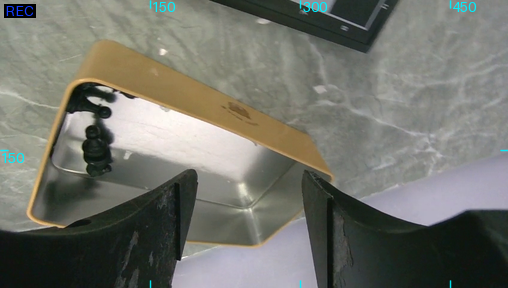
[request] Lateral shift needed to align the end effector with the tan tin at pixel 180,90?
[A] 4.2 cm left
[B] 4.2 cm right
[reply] [A]
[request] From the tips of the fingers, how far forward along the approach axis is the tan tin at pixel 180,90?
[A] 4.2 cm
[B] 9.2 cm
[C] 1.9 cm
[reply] [A]
